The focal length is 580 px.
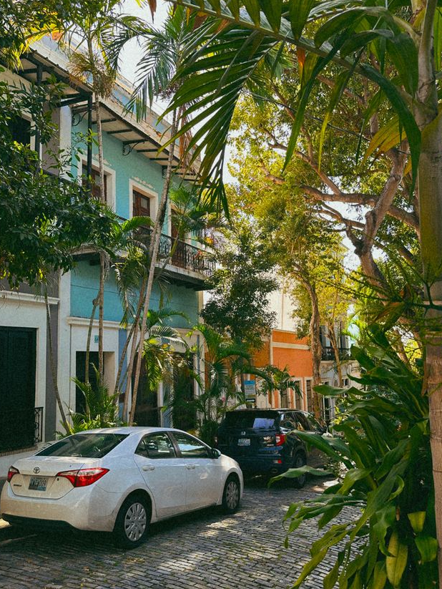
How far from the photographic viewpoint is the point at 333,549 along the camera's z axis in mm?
6934

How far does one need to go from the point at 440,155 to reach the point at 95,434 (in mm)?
6317

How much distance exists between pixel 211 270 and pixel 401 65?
17.7 meters

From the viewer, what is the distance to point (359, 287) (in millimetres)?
2634

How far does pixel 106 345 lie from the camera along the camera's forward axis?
15.5 metres

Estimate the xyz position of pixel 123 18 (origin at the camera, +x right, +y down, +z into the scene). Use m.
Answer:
(-1.80, -5.07, 10.72)

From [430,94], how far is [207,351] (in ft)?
59.1

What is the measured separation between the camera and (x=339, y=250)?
67.8ft

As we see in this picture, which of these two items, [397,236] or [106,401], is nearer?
[106,401]

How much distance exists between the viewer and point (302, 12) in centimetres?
242

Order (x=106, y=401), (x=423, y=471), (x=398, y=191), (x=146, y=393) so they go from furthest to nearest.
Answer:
1. (x=146, y=393)
2. (x=398, y=191)
3. (x=106, y=401)
4. (x=423, y=471)

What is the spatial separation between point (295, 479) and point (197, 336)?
9020mm

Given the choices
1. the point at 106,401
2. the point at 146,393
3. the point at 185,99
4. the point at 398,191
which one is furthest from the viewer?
the point at 146,393

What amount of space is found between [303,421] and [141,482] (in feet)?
22.0

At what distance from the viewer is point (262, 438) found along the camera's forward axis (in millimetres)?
11644

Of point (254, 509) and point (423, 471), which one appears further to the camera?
point (254, 509)

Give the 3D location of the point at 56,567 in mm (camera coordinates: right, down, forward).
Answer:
(-1732, 2884, 5964)

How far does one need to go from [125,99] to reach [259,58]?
48.1ft

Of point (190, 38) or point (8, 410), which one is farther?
point (8, 410)

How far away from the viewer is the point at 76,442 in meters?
7.52

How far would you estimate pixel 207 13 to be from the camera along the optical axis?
2662 mm

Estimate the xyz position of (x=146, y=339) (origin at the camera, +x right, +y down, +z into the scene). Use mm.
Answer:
(-1854, 1130, 14354)

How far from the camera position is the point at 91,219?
7.00 metres
